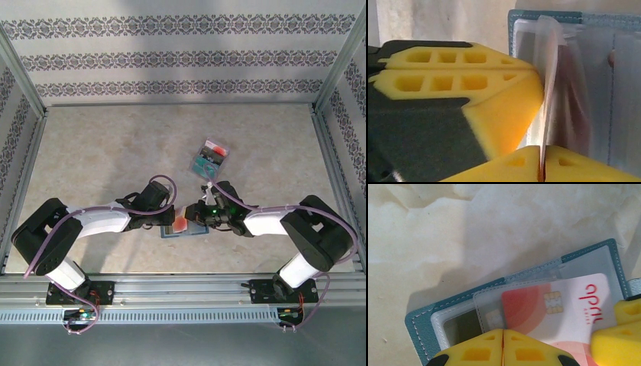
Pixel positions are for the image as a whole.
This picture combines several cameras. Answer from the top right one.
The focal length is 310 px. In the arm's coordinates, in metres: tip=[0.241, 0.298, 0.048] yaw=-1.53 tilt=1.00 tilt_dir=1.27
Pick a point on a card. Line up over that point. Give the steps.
Card: pixel (552, 81)
Going straight down, the gripper lands at: (618, 133)
Offset right in the picture ≈ -0.024 m
Offset up in the picture ≈ 0.016 m
Picture right, in the arm's axes = (cos(yaw), sin(yaw)) = (cos(-1.53), sin(-1.53)) = (0.041, -0.999)
Picture up, in the arm's axes = (-sin(yaw), cos(yaw)) = (0.999, 0.041)
Move = offset right × picture right + offset up × picture up = -0.024 × (0.041, -0.999) + 0.016 × (0.999, 0.041) = (0.015, 0.025) m
Goal = tip + move = (0.241, 0.298) + (0.015, 0.025) = (0.256, 0.323) m
Distance to move = √(0.015² + 0.025²) = 0.029 m
Lined up before the move (within 0.02 m)? 0.029 ≥ 0.02, so no
